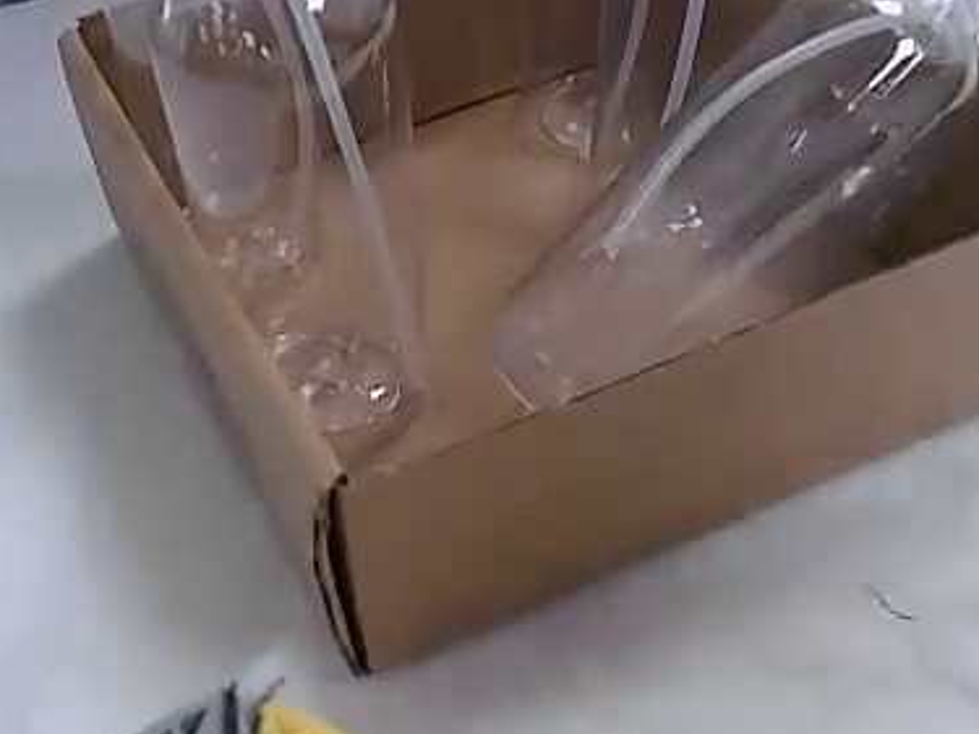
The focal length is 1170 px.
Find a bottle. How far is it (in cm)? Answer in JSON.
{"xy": [800, 137], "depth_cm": 27.2}
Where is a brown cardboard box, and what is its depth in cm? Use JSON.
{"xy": [473, 521], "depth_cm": 22.9}
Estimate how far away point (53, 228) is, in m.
0.367
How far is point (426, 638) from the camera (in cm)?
25.0
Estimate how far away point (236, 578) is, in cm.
27.1
